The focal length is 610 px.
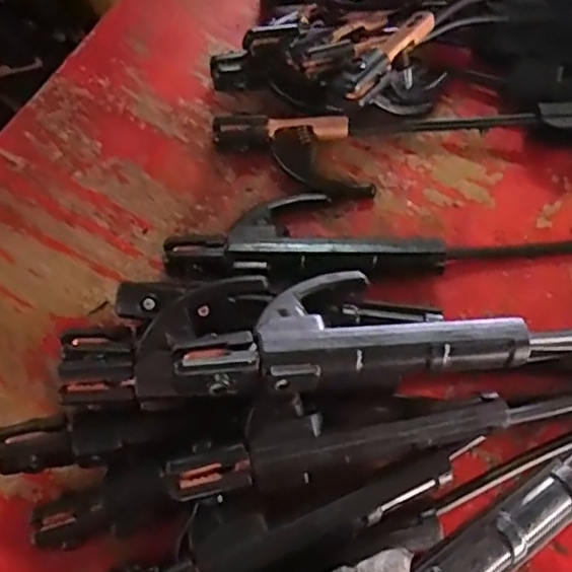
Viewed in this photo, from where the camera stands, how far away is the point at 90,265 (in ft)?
1.43

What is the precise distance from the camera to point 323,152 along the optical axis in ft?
1.56

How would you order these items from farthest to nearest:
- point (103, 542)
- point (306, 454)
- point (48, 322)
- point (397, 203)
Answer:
point (397, 203) → point (48, 322) → point (103, 542) → point (306, 454)

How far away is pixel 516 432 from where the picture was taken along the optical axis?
1.361 ft

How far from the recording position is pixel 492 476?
0.39m

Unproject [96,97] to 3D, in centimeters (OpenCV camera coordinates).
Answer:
(-14.9, -14.9, 48.0)

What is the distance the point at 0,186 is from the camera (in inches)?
17.42

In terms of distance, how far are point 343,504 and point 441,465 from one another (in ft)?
0.22

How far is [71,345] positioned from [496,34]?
16.34 inches

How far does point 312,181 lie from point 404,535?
26.0cm

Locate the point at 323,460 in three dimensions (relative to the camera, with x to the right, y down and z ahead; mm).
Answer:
(20, 96, 334)

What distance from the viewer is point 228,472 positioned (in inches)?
12.72

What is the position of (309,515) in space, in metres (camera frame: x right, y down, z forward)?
(0.013, 0.126, 0.334)

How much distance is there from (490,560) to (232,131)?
330 mm

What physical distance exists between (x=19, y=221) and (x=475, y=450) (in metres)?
0.35

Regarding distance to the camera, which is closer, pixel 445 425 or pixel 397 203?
pixel 445 425

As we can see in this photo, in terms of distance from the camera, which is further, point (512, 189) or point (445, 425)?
point (512, 189)

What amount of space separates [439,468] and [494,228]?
20.0 cm

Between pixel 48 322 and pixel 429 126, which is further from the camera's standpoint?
pixel 429 126

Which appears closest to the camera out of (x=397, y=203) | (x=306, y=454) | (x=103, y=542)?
(x=306, y=454)

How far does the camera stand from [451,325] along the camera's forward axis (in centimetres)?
34.0

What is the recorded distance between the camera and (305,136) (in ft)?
1.53

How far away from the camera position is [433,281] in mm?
441
